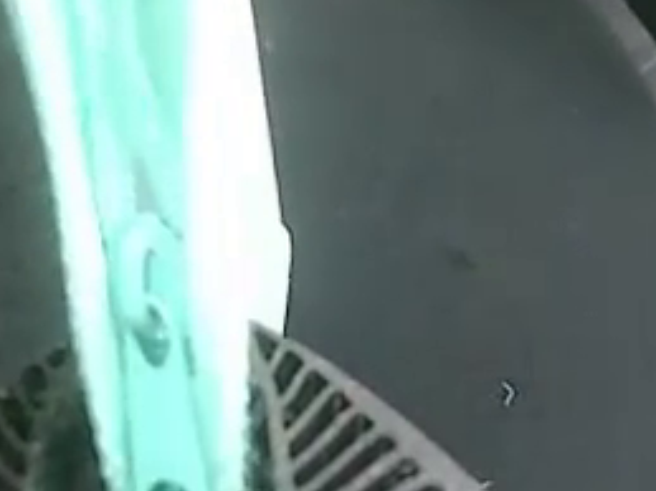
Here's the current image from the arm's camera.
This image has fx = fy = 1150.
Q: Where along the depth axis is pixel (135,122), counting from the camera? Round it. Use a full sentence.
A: Along the camera's viewing axis, pixel (135,122) is 12 centimeters out.
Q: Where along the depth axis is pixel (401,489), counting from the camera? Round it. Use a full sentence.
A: Along the camera's viewing axis, pixel (401,489) is 10 centimeters out.
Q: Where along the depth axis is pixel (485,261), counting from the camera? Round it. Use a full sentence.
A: Along the camera's viewing axis, pixel (485,261) is 42 centimeters out.
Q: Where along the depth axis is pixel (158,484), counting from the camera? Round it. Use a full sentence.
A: Along the camera's viewing axis, pixel (158,484) is 11 centimeters out.
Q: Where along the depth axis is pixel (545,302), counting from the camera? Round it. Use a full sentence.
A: Along the camera's viewing axis, pixel (545,302) is 43 centimeters out.
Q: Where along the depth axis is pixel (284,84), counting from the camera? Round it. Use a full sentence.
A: Along the camera's viewing axis, pixel (284,84) is 40 centimeters out.
